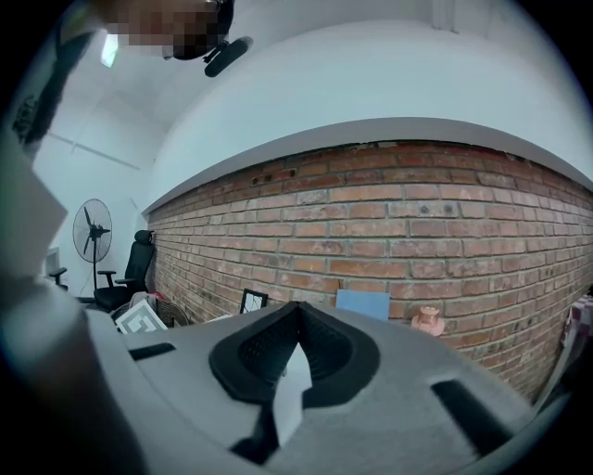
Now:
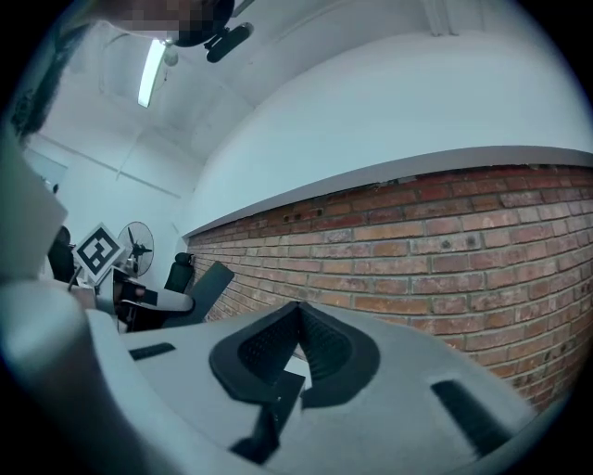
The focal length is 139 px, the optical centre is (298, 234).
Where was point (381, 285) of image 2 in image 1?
[358, 247]
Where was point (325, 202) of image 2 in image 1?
[299, 162]
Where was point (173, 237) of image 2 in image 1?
[132, 213]
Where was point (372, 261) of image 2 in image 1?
[349, 222]
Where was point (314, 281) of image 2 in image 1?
[285, 246]
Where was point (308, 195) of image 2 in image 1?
[280, 152]
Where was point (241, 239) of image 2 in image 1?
[204, 208]
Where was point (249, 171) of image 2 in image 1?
[216, 130]
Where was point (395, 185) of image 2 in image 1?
[374, 148]
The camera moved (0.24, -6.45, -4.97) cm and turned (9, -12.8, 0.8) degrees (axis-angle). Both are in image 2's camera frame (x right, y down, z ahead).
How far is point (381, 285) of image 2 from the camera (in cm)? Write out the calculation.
In image 1: (358, 247)
Lens distortion: too large to triangulate
Depth ≈ 38.7 cm
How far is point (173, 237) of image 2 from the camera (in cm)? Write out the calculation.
In image 1: (132, 213)
Lens distortion: too large to triangulate
Depth ≈ 198.1 cm
